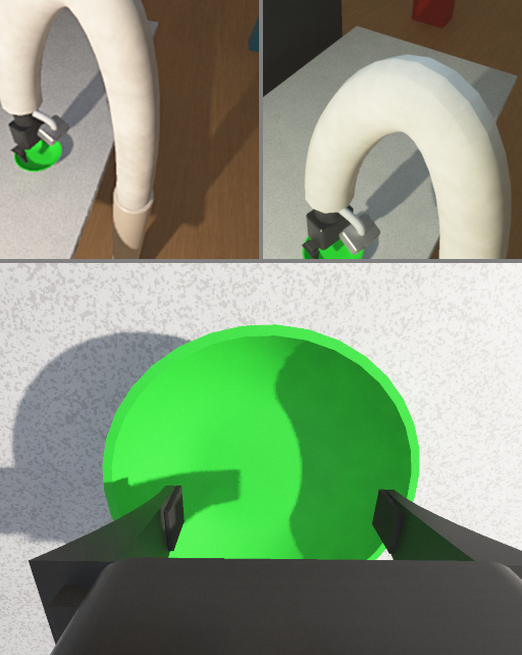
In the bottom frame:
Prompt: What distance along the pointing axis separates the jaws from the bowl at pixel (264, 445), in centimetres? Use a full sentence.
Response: The forward offset of the bowl at pixel (264, 445) from the gripper's fingertips along the gripper's pointing direction is 2.9 centimetres.

